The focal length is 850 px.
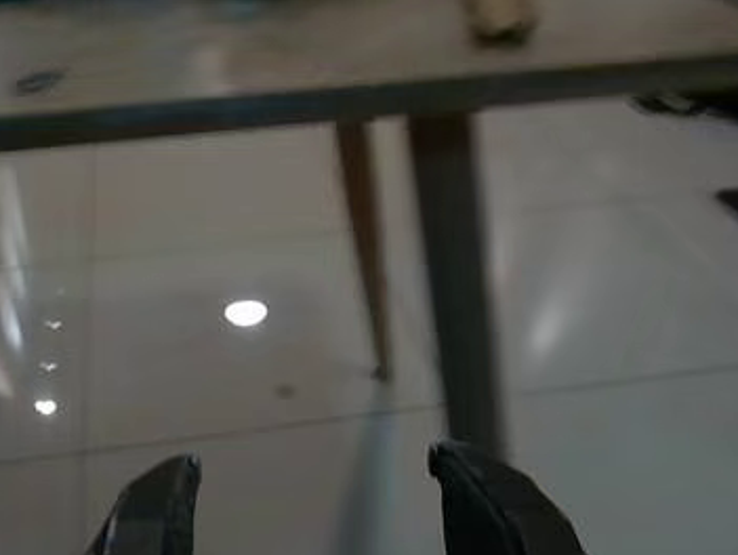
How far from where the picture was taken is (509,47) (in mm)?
423

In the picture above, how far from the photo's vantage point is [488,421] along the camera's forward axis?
0.644m

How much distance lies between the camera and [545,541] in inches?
3.34

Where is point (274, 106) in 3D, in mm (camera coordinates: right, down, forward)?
(-43, -76, 391)

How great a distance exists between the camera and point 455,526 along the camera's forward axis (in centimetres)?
10.0

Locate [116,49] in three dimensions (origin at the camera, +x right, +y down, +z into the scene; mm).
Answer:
(-126, -113, 429)

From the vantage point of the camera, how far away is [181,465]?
105 mm

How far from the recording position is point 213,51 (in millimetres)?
421

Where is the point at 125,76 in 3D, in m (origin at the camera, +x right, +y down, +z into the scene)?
(-0.112, -0.092, 0.397)

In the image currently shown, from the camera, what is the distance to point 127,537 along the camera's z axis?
82 millimetres

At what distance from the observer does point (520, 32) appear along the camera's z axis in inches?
16.99

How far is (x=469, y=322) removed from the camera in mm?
612

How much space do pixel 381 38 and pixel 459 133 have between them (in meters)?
0.127

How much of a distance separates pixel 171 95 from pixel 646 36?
0.219 metres
